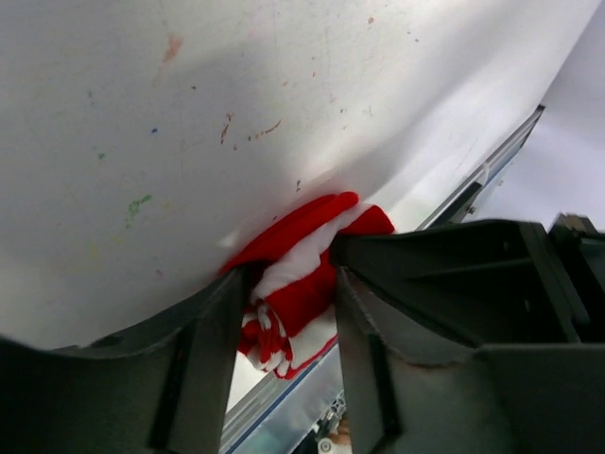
More than 37cm between the camera and pixel (598, 218)?

yes

Give me the range from the camera to pixel (388, 224). In cm, please.

17.7

how much further is pixel (453, 64) than pixel (397, 56) from the cam
In cm, please.

4.6

Estimate the distance that separates pixel (397, 56) and pixel (598, 218). In cm, please.

59.8

Which sits closer to the camera, pixel (39, 296) or pixel (62, 101), in this frame?

pixel (62, 101)

